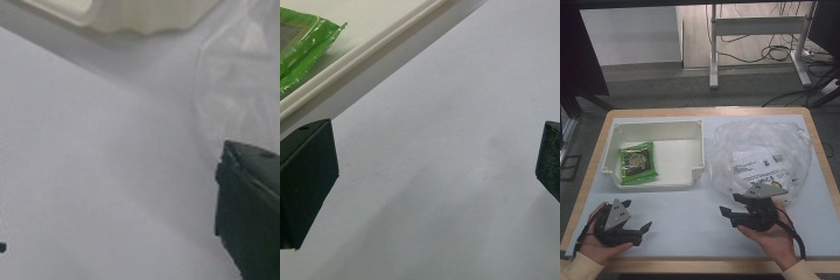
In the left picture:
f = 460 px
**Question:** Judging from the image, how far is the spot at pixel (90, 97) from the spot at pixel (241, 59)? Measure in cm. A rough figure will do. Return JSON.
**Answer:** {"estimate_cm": 7}

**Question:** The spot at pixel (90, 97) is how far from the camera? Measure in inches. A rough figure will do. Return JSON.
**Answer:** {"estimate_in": 9}

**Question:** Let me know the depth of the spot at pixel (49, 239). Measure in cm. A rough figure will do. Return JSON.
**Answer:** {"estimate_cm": 18}

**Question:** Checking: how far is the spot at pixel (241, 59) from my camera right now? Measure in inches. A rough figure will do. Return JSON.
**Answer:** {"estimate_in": 8}

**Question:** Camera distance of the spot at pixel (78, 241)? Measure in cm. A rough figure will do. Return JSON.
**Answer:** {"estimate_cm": 18}

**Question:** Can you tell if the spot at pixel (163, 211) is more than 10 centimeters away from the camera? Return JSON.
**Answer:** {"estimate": true}

